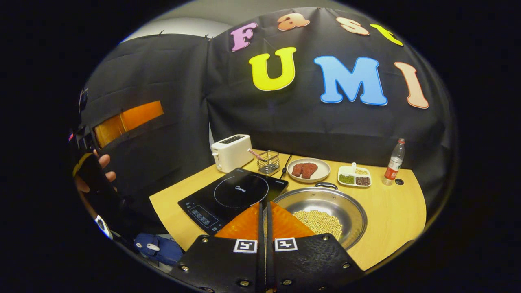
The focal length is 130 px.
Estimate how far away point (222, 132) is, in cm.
96.4
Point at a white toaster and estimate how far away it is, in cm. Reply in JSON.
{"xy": [232, 151], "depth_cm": 61.7}
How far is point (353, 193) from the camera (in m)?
0.379
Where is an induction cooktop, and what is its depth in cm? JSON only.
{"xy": [232, 195], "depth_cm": 39.1}
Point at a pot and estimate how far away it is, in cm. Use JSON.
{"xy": [350, 211], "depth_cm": 27.1}
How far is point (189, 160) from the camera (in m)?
1.100
